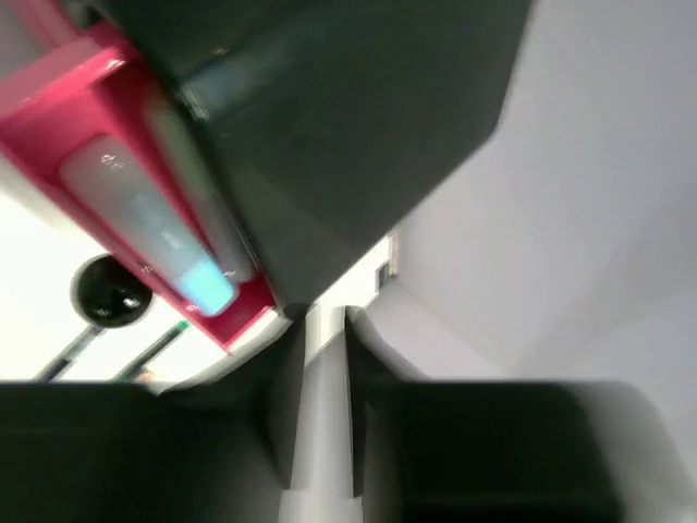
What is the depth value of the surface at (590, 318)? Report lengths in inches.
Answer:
around 22.7 in
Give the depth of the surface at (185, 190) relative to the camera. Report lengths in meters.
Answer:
around 0.165 m
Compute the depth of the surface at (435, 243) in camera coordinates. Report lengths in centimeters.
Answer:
around 75.2 cm
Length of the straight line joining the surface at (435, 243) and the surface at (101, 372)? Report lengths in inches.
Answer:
around 21.3 in
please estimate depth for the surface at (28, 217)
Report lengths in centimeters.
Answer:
around 28.5 cm
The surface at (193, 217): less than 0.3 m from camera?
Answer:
yes
